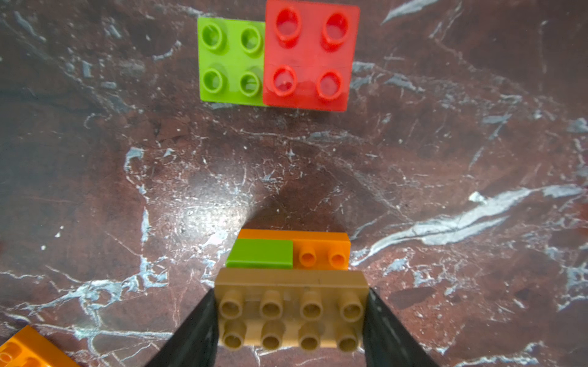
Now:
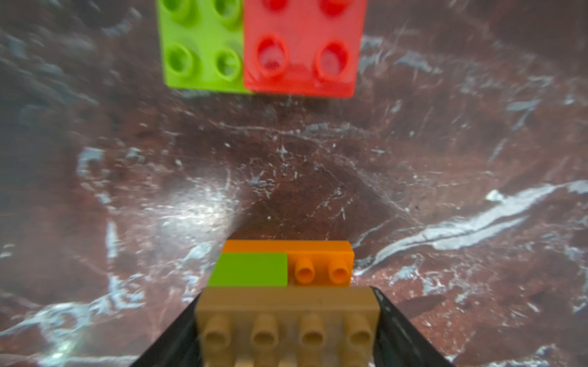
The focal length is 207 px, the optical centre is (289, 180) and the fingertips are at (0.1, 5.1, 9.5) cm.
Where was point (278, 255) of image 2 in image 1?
[285, 242]
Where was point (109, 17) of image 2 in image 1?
[159, 47]
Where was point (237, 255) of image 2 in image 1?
[250, 241]
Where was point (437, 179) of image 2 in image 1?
[424, 181]
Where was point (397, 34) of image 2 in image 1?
[386, 60]
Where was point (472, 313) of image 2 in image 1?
[461, 306]
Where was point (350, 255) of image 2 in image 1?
[347, 244]
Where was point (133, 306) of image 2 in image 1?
[159, 285]
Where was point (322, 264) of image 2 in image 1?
[323, 250]
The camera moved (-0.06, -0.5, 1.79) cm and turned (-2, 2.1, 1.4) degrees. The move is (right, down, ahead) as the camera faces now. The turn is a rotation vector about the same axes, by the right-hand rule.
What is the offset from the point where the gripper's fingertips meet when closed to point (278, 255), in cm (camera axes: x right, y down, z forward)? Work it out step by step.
Same point in image 1: (285, 242)
Lens distortion: small
Corrected for the turn = (285, 242) rotated by (2, -2.1, -1.4) degrees = (279, 234)
Disparity in y = 234 - 255 = -21 px
Pixels from centre = 234 - 180 = 54 px
Depth = (focal length * move down - pixels from centre * move ahead) / disparity = (207 * (-0.5) - 54 * 1.79) / (-21) = (-103.5 - 96.66) / (-21) = -200.16 / (-21) = 9.5 cm
Right of the camera ≈ -0.5 cm
Down from the camera ≈ 3.2 cm
Offset = (right, down, depth) - fingertips = (-0.5, 3.2, 9.5) - (0.1, 5.1, 9.5) = (-0.6, -1.9, 0.0) cm
Between the fingers? maybe
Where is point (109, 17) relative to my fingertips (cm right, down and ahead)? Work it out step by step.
Same point in image 1: (159, 47)
Lens distortion: small
Corrected for the turn = (159, 47) rotated by (2, -2.1, -1.4) degrees = (141, 37)
Disparity in x = 141 - 109 = 32 px
Pixels from centre = 141 - 289 = -148 px
Depth = (focal length * move right - pixels from centre * move ahead) / disparity = (207 * (-0.06) - (-148) * 1.79) / 32 = (-12.42 - (-264.92)) / 32 = 252.5 / 32 = 7.9 cm
Right of the camera ≈ -6.9 cm
Down from the camera ≈ -5.8 cm
Offset = (right, down, depth) - fingertips = (-6.9, -5.8, 7.9) - (0.1, 5.1, 9.5) = (-7.0, -10.9, -1.6) cm
Between the fingers? no
